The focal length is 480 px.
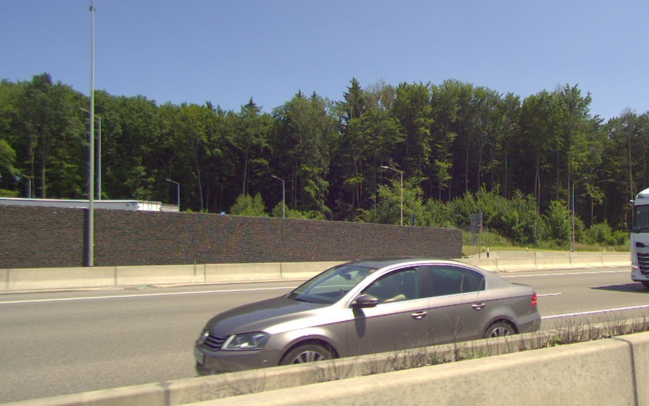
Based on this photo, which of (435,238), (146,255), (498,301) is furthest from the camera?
(435,238)

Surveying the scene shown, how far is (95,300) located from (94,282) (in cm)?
584

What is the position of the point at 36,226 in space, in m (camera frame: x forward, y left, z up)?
(23.01, 12.70, -1.06)

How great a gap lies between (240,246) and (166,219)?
13.3 ft

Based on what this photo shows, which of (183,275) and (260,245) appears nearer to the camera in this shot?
(183,275)

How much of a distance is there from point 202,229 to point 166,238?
182cm

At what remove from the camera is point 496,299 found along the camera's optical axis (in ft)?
20.0

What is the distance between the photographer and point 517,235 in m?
62.4

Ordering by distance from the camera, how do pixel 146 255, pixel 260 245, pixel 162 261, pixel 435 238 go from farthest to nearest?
pixel 435 238, pixel 260 245, pixel 146 255, pixel 162 261

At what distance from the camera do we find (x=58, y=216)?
23.4 m

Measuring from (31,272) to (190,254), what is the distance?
24.7 ft

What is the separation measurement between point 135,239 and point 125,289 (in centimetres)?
661

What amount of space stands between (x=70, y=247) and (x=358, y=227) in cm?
1617

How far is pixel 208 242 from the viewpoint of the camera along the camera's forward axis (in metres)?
26.2

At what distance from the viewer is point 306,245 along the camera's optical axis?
29299mm

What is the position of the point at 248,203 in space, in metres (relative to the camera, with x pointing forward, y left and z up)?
(79.32, 11.95, -0.10)

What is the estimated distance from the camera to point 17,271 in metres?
19.4

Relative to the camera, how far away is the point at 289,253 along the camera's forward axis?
94.1 feet

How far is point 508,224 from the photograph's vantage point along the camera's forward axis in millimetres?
62811

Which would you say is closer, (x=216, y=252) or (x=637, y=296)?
(x=637, y=296)

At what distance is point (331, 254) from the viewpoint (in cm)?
3033

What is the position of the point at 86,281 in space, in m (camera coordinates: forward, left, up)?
(20.13, 9.33, -3.00)
